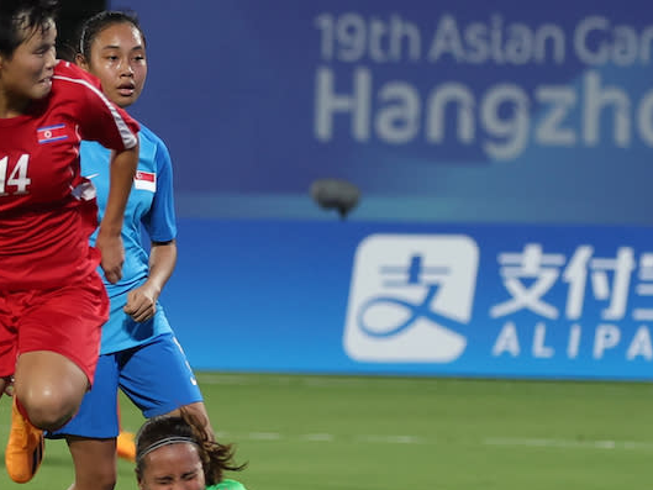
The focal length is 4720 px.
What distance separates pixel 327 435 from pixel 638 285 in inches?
369

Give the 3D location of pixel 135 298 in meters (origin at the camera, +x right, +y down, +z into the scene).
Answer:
(-0.73, 0.20, 17.94)

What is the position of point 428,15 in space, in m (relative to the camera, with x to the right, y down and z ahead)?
(1.41, -3.16, 65.19)

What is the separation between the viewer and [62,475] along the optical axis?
2913 centimetres

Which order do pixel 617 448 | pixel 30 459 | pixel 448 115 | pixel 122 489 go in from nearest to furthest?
pixel 30 459 → pixel 122 489 → pixel 617 448 → pixel 448 115

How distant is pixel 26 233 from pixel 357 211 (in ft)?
162

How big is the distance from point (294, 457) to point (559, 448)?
241 cm

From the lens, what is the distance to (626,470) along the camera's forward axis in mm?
30337

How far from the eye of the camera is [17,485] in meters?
28.3

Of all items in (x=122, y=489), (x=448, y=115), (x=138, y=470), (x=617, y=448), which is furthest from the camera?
(x=448, y=115)

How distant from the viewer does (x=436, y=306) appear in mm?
43987

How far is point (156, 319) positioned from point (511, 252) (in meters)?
25.0

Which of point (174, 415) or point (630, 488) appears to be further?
point (630, 488)

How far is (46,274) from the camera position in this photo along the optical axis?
16.0 metres

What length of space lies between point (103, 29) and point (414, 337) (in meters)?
25.3

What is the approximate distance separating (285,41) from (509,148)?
3480 mm

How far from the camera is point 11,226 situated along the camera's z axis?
15876 millimetres

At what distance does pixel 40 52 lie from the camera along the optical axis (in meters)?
15.4

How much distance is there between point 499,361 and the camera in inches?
1731

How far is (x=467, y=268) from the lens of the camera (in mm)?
43751

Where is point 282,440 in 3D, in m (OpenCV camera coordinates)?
(-0.32, 1.39, 33.71)

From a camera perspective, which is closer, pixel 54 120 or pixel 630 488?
pixel 54 120

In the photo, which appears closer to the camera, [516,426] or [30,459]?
[30,459]
